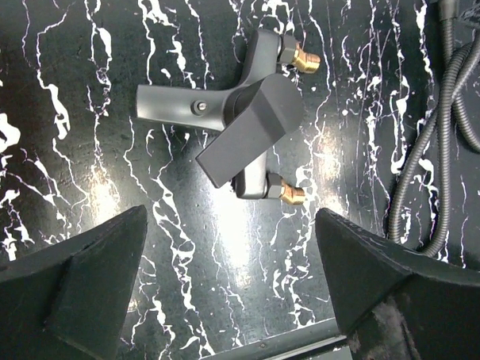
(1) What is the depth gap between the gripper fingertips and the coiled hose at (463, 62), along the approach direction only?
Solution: The fingertips would come level with the coiled hose at (463, 62) after a forward move of 27.4 centimetres.
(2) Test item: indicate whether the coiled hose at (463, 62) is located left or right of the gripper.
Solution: Relative to my fingers, the coiled hose at (463, 62) is on my right.
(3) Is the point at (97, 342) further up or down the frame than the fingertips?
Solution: In the frame, the point at (97, 342) appears further down.
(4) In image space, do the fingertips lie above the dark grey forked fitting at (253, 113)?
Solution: No.
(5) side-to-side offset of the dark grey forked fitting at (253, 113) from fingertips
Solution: The lateral move that lines the hand up with the dark grey forked fitting at (253, 113) is 1.5 centimetres right.
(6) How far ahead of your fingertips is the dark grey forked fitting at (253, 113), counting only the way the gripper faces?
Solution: The forward offset of the dark grey forked fitting at (253, 113) from the gripper's fingertips along the gripper's pointing direction is 9.8 centimetres.
